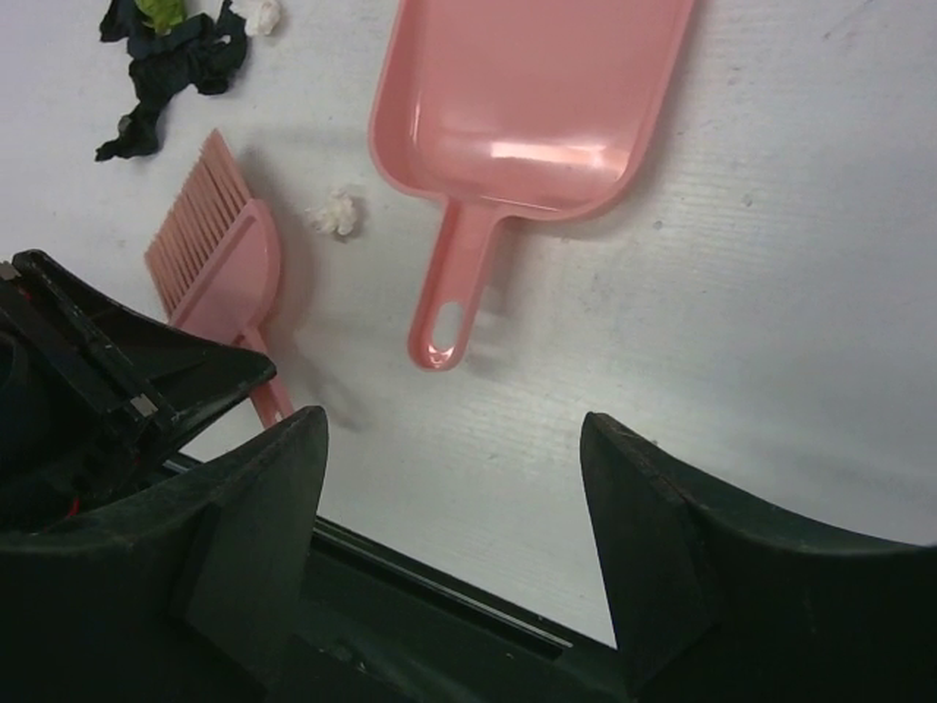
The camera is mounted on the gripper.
Input: If the pink handle seen at [460, 264] were knocked directly away from the pink brush seen at [213, 257], would it slide toward the left or right edge of the picture?
Output: right
Input: Approaching the pink handle seen at [460, 264] to sweep it over to the pink brush seen at [213, 257]: come at it from the right or left, in camera terms?
Output: right
